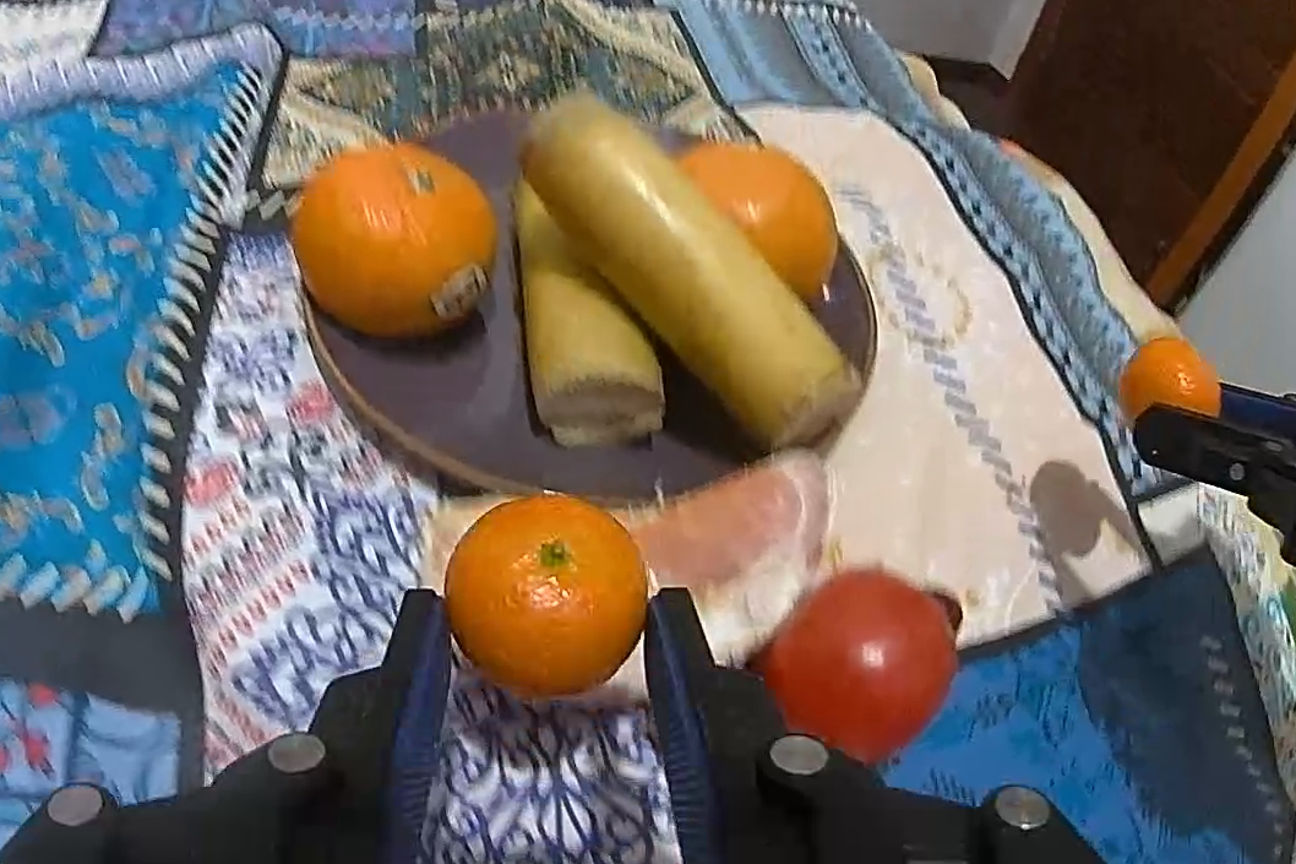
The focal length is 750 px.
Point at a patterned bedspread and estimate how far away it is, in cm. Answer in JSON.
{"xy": [1, 495], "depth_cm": 17.3}
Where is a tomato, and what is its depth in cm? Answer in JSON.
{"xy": [859, 667], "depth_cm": 14.7}
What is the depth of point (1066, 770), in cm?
17.0
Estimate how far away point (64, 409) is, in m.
0.203
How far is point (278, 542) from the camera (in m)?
0.181
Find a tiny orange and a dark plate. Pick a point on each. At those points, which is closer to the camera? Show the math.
Tiny orange: pixel (546, 579), depth ~ 10.9 cm
Dark plate: pixel (451, 401), depth ~ 21.3 cm
Compare the depths: 10.9 < 21.3
Closer: tiny orange
